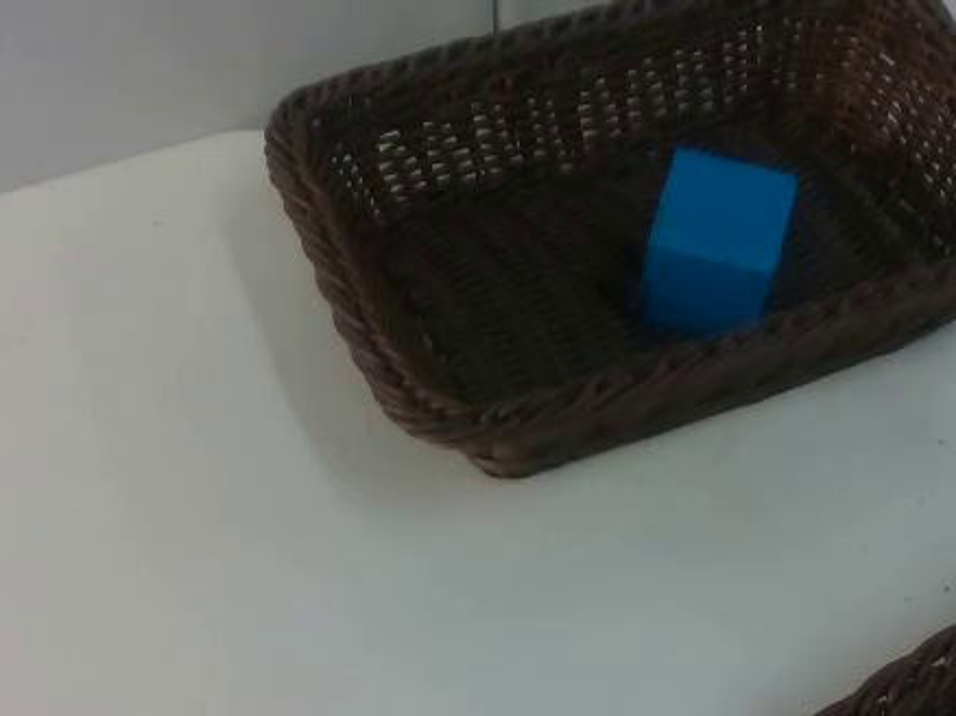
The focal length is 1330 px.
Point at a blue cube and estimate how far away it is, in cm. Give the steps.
Pixel: (725, 208)
Endpoints: (651, 232), (778, 263)
Size in pixels = √((778 - 651)² + (263 - 232)²) = 131 px
Real size ≈ 4.9 cm
Distance from the camera = focal length × real size / size in pixels = 1330 × 4.9 / 131 = 49.7 cm
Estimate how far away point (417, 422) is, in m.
0.453
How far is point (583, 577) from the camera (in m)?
0.503
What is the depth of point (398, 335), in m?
0.477
